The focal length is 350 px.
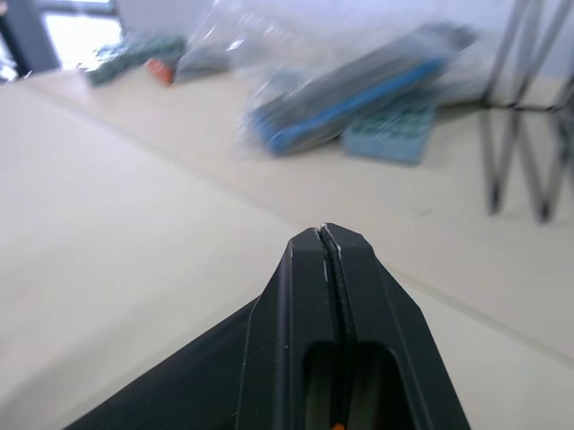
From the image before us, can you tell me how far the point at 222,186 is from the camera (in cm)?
31.2

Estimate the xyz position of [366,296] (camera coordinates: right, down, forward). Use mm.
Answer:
(14, 15, 65)

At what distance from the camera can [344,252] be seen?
0.075 m

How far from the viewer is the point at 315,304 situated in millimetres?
63

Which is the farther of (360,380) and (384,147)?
(384,147)

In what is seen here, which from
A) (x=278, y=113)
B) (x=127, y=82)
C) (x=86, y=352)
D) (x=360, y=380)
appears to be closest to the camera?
(x=360, y=380)

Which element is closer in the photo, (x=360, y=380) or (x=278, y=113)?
(x=360, y=380)

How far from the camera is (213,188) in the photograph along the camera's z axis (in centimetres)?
31.0

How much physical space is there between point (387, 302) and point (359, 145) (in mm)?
274

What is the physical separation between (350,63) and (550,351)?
297 millimetres

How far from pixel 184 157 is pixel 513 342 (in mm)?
307

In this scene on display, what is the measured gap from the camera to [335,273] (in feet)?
0.232

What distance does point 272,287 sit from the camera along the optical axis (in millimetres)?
72

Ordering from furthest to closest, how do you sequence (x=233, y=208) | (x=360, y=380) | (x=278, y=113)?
(x=278, y=113), (x=233, y=208), (x=360, y=380)

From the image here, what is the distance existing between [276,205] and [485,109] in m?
0.277

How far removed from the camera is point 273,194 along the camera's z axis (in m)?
0.297

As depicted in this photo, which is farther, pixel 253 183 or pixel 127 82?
pixel 127 82

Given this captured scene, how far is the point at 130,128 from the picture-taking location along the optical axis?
427 millimetres

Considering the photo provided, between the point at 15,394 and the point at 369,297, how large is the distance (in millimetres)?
198

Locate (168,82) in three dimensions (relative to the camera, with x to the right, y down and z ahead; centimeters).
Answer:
(-18.6, -20.3, 55.2)

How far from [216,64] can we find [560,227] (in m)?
0.424

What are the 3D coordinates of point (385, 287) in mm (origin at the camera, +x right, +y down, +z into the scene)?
(19, 14, 68)

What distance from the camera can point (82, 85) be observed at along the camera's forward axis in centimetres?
57.3
